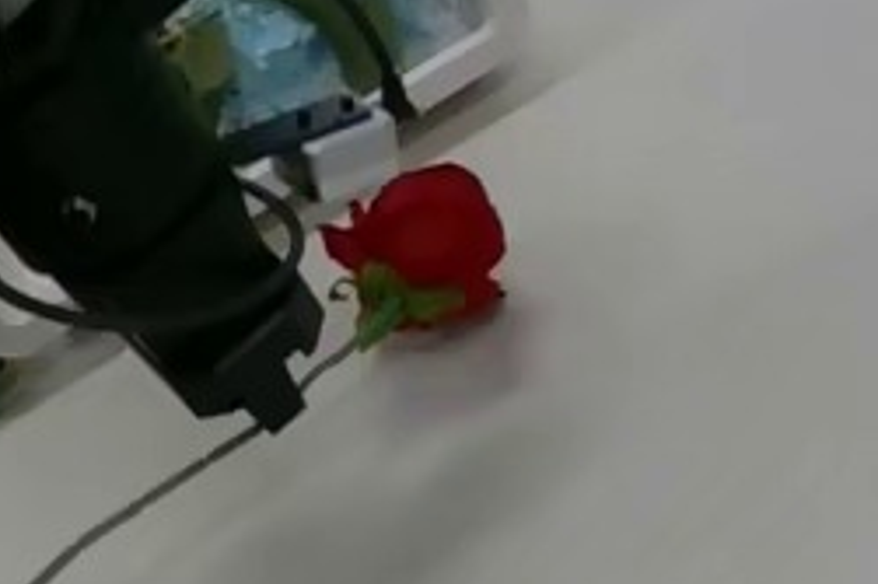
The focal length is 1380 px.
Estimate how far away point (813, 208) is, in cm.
61.3
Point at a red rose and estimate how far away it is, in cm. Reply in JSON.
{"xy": [421, 250], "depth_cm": 63.6}
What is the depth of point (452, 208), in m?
0.627
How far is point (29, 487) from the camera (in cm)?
74.6
